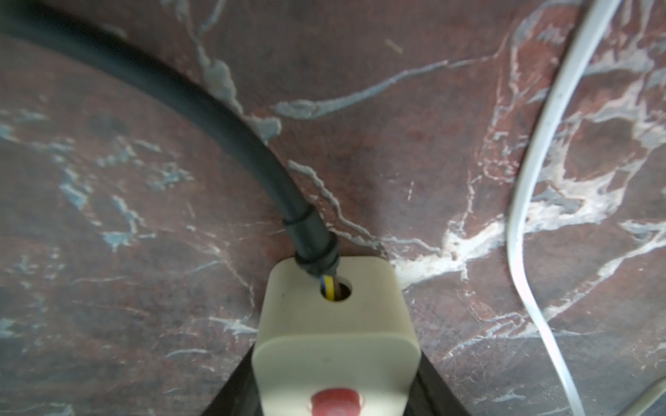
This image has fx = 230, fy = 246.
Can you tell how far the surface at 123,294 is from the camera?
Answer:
8.2 centimetres
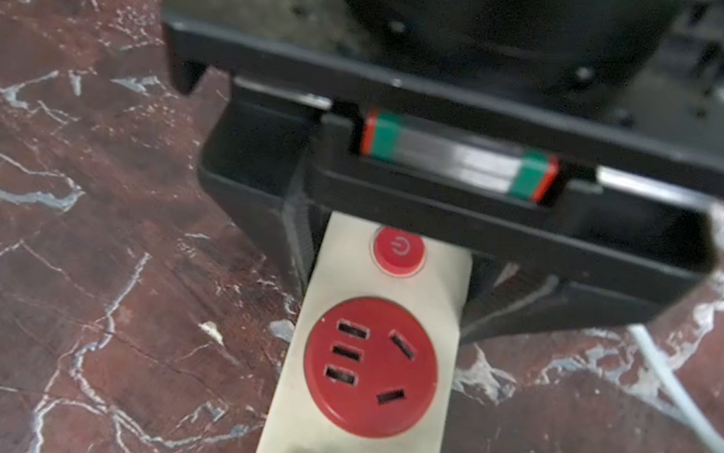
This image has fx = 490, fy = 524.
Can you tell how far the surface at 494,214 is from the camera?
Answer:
8.5 centimetres
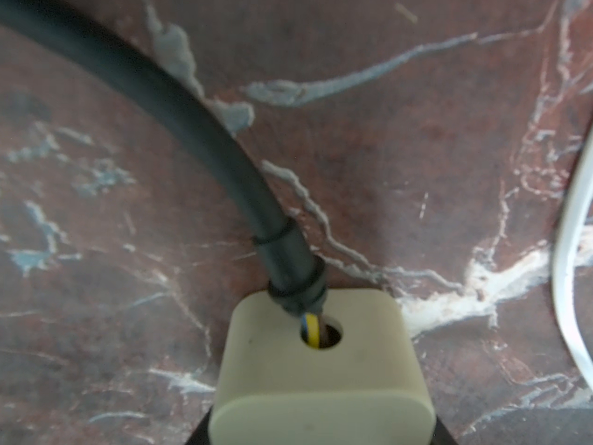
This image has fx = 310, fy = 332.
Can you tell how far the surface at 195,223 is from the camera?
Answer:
7.5 centimetres
